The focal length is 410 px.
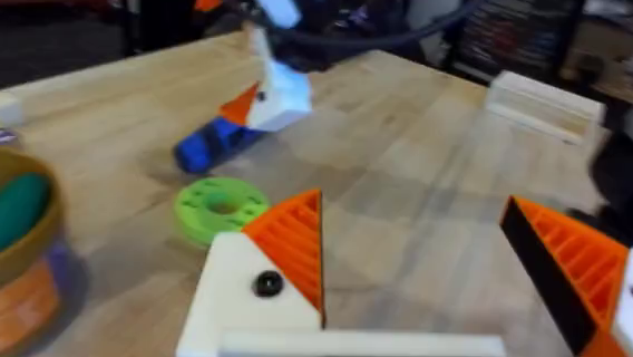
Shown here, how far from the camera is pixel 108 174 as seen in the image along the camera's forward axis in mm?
448

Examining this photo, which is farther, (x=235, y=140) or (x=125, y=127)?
(x=125, y=127)

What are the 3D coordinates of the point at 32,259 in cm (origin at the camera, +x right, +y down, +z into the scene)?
(-17.0, 4.8, 24.2)

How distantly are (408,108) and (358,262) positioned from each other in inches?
16.33

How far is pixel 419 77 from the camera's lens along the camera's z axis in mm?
885

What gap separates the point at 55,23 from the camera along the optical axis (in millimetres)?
2945

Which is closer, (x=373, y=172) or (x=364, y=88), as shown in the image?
(x=373, y=172)

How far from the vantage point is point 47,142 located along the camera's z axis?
477mm

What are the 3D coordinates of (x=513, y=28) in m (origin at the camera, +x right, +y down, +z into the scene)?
(0.785, -0.598, 1.634)

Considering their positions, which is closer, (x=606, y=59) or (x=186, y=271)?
(x=186, y=271)

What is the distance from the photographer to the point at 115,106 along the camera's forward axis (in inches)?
22.42

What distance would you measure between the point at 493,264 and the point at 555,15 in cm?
148.9

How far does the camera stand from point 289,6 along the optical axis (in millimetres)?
328

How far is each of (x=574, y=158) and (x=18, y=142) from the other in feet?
2.59

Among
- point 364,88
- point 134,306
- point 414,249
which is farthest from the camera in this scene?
point 364,88

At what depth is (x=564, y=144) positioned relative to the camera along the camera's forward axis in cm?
72.3

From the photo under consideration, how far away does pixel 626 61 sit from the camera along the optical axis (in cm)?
161.0

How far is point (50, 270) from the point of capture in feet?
0.86

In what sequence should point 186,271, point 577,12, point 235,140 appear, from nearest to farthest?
1. point 186,271
2. point 235,140
3. point 577,12

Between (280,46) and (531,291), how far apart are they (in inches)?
13.44

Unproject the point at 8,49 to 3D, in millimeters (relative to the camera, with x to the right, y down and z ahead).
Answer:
(-1862, -777, 2480)

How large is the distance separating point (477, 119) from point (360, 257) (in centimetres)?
46.2

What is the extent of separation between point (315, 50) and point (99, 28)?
10.768 ft
